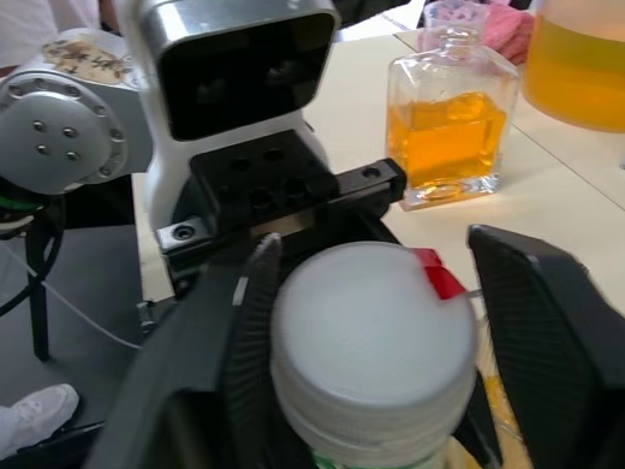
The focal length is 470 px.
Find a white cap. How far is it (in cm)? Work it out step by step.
Position in the image: (374, 356)
Opposite edges: (371, 467), (377, 243)
Size in pixels = √((377 - 371)² + (467 - 243)²) = 224 px
Physical size ≈ 4.6 cm
Distance = focal length · physical size / size in pixels = 470 · 4.6 / 224 = 9.7 cm
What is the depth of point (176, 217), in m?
0.148
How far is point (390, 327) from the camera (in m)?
0.092
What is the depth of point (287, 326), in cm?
9.3
